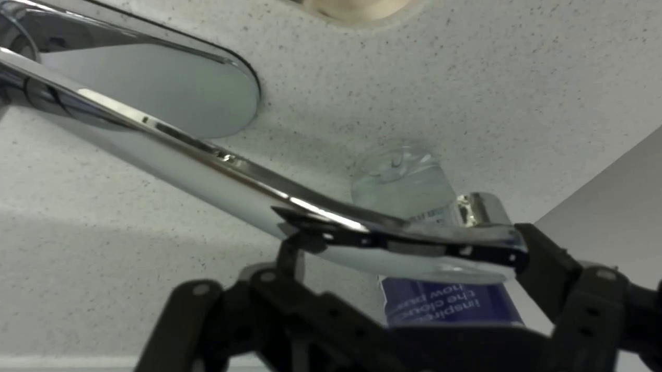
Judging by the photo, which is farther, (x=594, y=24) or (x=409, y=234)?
(x=594, y=24)

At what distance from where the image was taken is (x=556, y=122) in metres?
0.293

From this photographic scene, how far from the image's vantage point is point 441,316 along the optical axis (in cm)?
22.8

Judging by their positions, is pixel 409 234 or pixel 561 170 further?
pixel 561 170

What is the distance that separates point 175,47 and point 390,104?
5.24 inches

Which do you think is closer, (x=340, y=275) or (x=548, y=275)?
(x=548, y=275)

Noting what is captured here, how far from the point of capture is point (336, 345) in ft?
0.267

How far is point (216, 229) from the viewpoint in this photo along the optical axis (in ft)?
1.039

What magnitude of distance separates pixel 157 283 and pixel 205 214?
2.38 inches

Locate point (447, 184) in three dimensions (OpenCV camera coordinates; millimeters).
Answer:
(88, -1, 289)

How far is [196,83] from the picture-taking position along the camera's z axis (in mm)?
213

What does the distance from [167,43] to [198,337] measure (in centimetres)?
16.0

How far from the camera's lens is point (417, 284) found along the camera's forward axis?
24.2cm

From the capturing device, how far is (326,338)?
0.084 m

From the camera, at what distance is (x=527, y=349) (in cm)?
8.7

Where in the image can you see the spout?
[220, 160]

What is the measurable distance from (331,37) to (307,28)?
0.014 meters

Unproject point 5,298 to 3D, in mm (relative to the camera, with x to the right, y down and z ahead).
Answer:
(-196, 68, 231)
